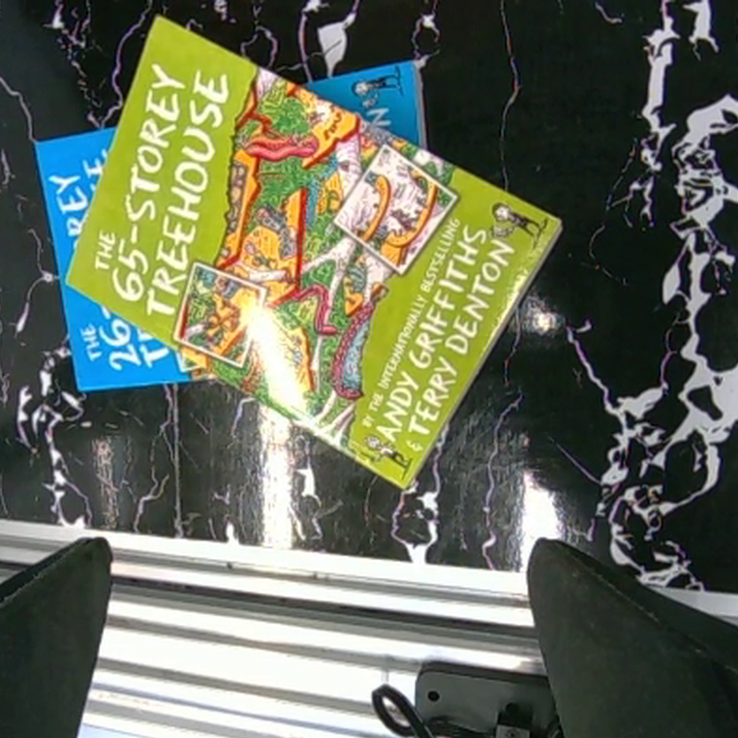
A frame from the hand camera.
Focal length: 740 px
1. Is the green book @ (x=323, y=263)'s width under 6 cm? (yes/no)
no
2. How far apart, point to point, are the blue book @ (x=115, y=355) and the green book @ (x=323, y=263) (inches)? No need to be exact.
5 in
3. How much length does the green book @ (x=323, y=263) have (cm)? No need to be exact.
20 cm
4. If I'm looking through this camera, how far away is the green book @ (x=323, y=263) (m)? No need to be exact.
0.32 m
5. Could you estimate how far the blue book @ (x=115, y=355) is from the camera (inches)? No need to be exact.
15 in
